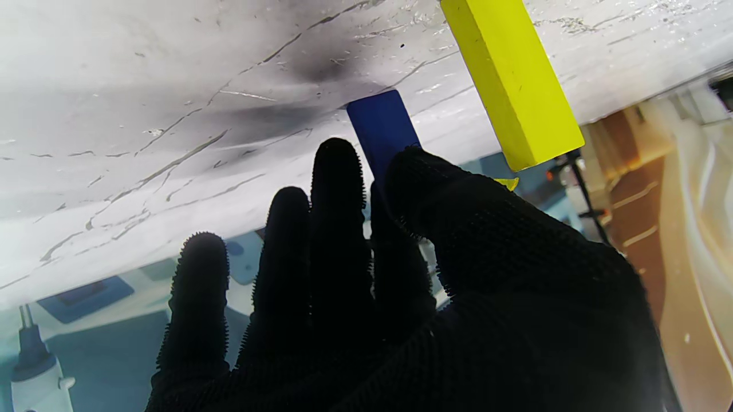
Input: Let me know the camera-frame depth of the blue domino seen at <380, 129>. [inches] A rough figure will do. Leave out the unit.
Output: 4
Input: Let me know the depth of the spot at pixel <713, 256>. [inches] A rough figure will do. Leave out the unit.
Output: 49
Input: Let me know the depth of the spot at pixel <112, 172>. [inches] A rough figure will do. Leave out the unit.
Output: 4
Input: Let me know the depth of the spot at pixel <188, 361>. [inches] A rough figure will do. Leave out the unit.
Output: 4
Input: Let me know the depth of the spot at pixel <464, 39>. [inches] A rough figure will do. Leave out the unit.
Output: 3
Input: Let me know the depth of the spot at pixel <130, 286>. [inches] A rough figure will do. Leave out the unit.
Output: 18
